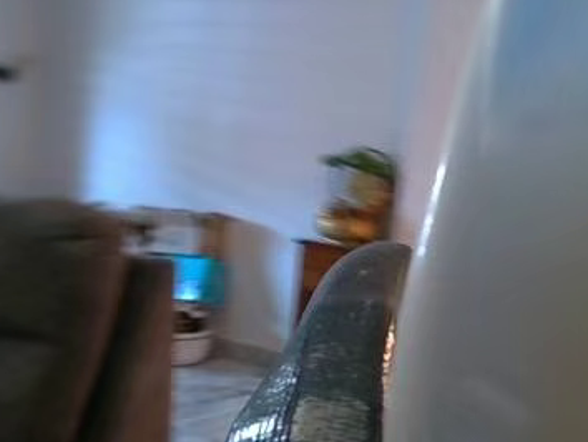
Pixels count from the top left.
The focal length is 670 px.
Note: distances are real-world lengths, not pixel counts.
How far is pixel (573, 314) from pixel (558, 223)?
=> Looks like 0.9 centimeters.
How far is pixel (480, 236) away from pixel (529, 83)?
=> Just about 1.5 centimeters.
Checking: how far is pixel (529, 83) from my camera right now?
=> It's 6.3 centimeters away.
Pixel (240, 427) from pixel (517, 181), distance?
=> About 3.9 centimeters apart.
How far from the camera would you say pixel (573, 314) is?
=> Estimated at 6.0 centimeters.
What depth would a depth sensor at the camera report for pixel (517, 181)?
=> It's about 6.4 centimeters away.
